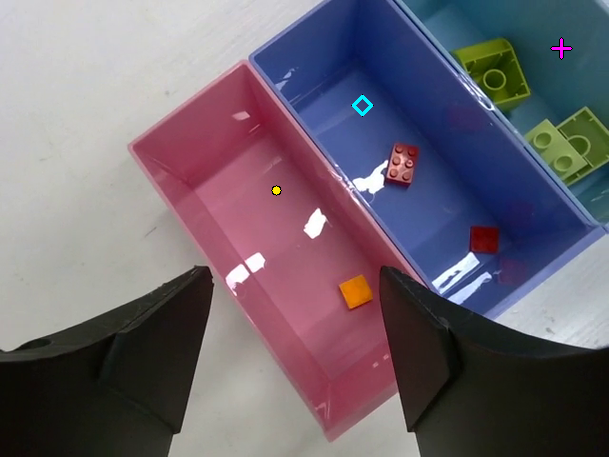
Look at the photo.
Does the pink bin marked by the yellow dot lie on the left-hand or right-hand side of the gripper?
left

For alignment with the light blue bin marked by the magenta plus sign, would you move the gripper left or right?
right

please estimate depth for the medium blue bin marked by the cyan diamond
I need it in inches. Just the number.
10

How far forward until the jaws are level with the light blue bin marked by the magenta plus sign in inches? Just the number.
5

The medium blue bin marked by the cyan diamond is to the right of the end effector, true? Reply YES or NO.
YES

